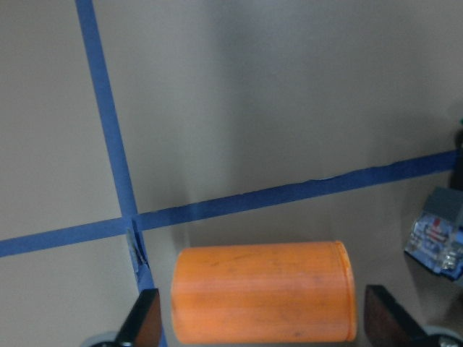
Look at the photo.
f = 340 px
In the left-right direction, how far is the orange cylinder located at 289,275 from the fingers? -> right: 1.3 centimeters
